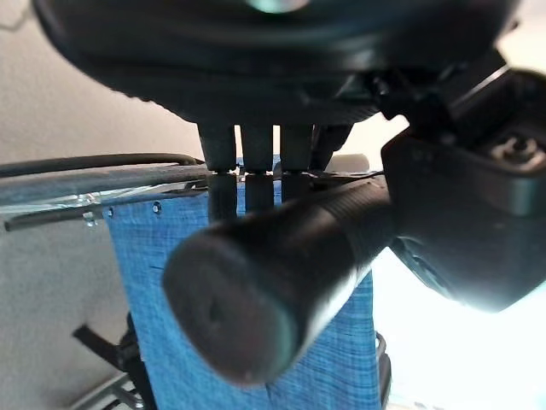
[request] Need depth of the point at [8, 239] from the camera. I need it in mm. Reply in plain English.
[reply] Looks like 553mm.
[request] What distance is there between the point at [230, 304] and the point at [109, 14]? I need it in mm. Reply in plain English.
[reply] 44mm
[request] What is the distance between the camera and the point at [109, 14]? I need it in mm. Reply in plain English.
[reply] Around 35mm.
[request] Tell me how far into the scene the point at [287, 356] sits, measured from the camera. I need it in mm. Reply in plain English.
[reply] Roughly 36mm from the viewpoint.
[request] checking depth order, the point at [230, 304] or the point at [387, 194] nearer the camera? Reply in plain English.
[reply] That's the point at [230, 304].
